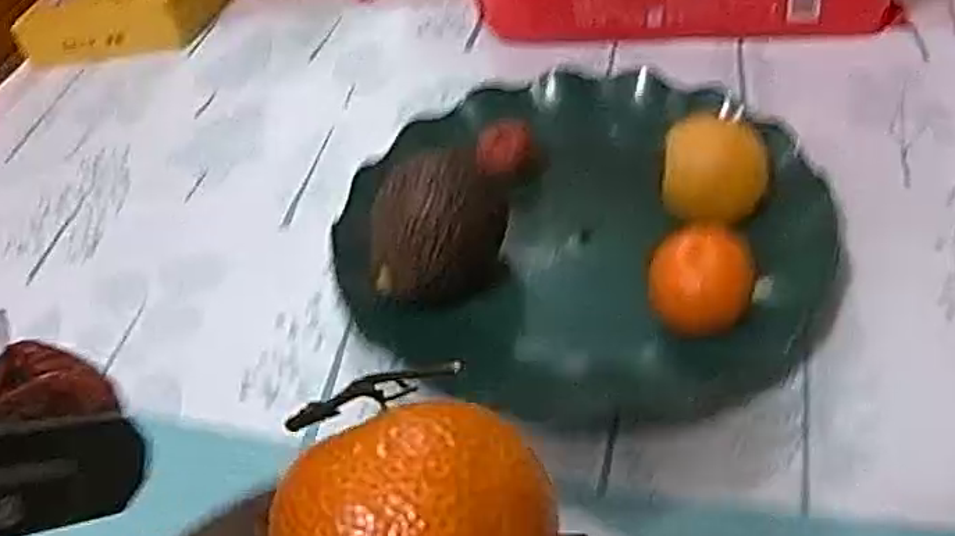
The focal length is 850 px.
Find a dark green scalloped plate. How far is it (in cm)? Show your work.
Location: (567, 342)
Endpoints: (332, 253), (840, 244)
Size in the image = sqrt((840 - 332)**2 + (253 - 244)**2) = 508 px
Physical size ~ 23.6 cm
Distance = focal length * physical size / size in the image = 850 * 23.6 / 508 = 39.5 cm
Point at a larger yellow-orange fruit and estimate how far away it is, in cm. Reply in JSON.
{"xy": [413, 531], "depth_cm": 10.2}
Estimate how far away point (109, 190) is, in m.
0.529
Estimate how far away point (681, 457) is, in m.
0.322
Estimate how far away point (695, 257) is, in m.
0.338
